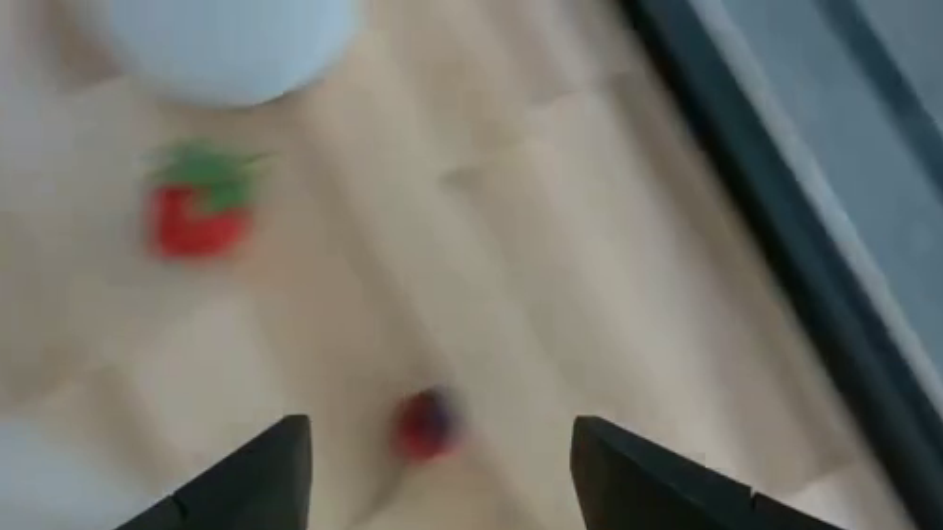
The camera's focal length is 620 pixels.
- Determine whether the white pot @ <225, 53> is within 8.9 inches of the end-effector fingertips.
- yes
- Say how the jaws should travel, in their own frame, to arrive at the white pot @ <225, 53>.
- 2.6 inches left, 2.8 inches up, 4.5 inches forward
